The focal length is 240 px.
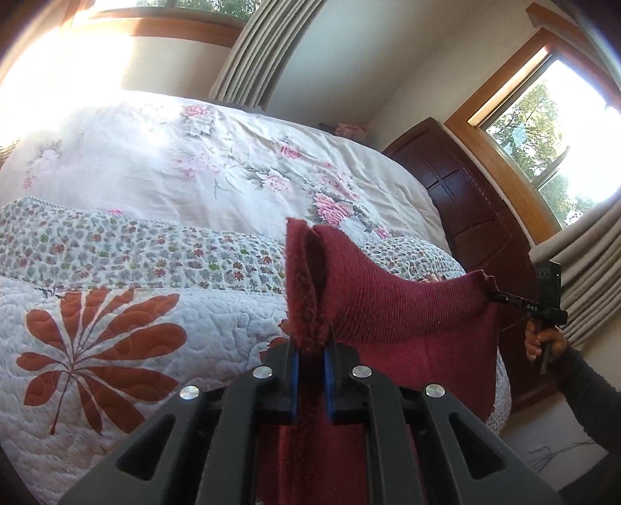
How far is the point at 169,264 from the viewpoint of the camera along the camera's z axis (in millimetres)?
263

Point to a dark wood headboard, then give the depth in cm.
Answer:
(466, 201), 110.7 cm

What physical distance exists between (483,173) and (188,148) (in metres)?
1.471

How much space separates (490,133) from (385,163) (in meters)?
0.916

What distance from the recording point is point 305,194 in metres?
0.775

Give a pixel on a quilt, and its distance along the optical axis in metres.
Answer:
[116, 349], 0.142 metres

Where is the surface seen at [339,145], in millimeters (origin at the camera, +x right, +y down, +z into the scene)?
(144, -591, 1075)

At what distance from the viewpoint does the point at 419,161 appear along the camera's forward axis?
133.0 centimetres

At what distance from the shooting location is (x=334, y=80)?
1.370 m

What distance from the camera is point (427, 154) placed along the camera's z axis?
129.5cm

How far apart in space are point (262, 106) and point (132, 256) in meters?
1.557

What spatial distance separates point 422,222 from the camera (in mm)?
1016

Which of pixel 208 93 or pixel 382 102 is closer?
pixel 208 93

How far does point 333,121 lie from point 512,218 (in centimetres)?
153.4

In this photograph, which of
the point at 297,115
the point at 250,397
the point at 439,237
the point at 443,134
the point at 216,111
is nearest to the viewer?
the point at 250,397

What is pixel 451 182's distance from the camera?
1.176 meters

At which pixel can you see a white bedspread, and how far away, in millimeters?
(194,163), 605 millimeters

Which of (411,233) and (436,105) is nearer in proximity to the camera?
(411,233)

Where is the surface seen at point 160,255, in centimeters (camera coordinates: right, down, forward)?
(-19.6, -1.2, 26.6)

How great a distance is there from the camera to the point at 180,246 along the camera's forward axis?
0.973ft

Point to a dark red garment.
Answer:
[388,307]

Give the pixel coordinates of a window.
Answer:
(551, 115)
